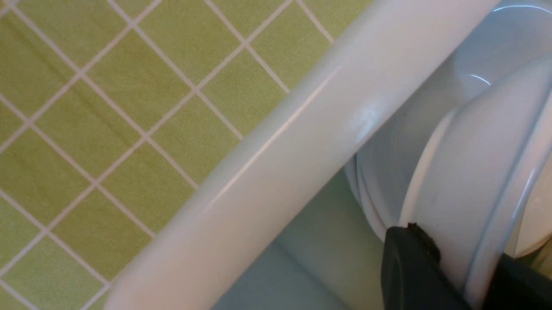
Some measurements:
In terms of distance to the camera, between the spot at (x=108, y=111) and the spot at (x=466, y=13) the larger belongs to the spot at (x=108, y=111).
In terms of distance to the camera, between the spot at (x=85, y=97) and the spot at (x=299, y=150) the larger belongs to the spot at (x=85, y=97).
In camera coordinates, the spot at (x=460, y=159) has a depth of 4 inches.
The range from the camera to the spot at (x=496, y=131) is 4 inches.
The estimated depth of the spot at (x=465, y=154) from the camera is 4 inches.
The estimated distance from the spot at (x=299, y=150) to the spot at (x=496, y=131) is 2 inches.
